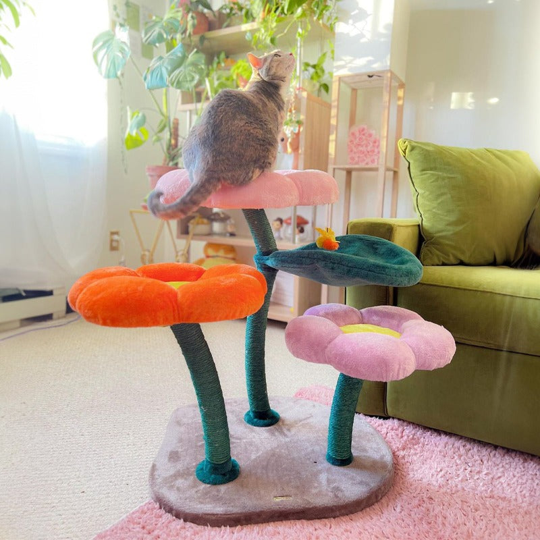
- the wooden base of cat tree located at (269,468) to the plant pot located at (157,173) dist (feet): 6
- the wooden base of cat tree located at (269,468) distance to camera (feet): 6
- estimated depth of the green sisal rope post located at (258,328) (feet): 6
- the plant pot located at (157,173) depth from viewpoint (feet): 10
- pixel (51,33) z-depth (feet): 9
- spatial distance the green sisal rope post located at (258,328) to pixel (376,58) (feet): 4
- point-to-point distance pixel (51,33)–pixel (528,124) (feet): 6
